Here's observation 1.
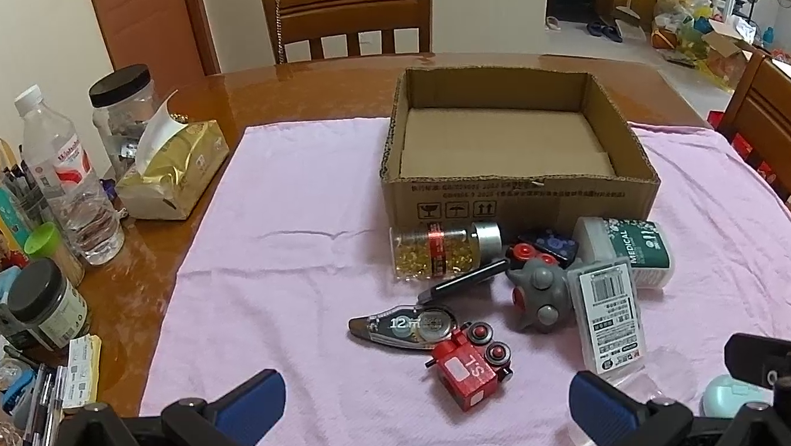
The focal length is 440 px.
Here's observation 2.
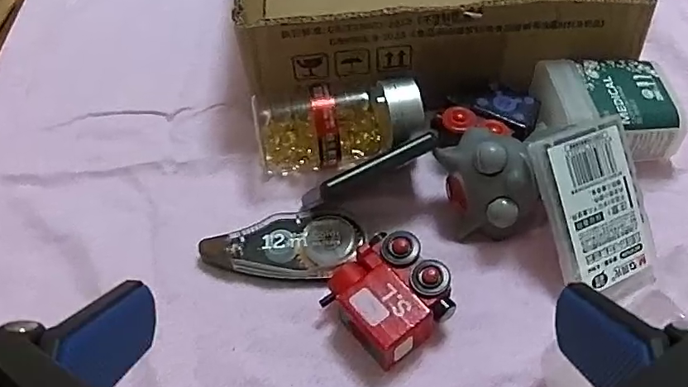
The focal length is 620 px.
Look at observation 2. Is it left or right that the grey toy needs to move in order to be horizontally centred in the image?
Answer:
left
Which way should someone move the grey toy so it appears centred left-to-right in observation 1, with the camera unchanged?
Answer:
left
